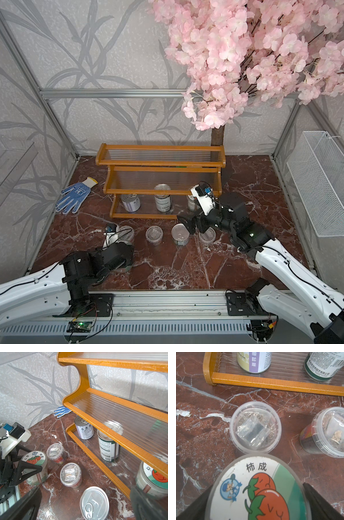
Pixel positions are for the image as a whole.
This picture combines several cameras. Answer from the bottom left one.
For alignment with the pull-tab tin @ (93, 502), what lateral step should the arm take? right 0.02m
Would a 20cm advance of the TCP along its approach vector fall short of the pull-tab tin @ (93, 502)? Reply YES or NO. NO
